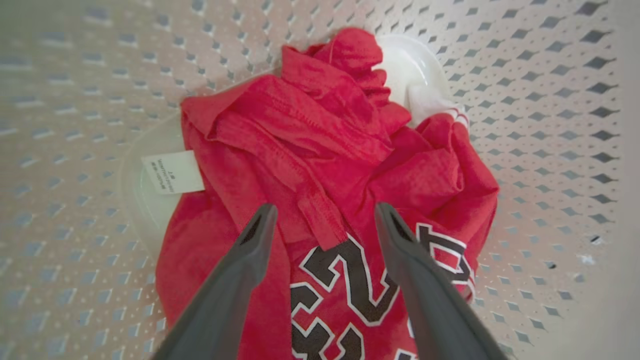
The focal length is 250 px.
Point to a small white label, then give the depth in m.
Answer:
(172, 172), 0.153 m

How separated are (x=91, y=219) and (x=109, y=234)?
0.015m

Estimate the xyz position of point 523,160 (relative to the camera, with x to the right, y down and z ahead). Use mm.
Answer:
(130, -19, 151)

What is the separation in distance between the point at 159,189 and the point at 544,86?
0.233 m

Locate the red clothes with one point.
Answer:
[320, 145]

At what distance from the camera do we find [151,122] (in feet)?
0.478

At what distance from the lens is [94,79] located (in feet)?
0.309

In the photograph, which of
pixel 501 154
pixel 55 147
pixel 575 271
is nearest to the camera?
pixel 55 147

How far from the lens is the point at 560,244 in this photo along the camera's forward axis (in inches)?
5.60

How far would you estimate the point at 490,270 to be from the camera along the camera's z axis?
0.169 m

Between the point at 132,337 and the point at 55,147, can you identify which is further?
the point at 132,337

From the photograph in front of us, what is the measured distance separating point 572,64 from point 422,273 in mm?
131

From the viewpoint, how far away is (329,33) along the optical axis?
0.499 feet

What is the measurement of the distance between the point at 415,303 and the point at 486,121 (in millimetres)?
146

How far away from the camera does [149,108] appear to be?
0.134m

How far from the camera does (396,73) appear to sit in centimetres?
17.7

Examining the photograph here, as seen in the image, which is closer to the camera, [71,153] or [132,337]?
[71,153]

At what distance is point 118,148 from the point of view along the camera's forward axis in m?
0.142

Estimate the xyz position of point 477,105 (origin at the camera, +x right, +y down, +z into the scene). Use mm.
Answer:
(105, -57, 159)
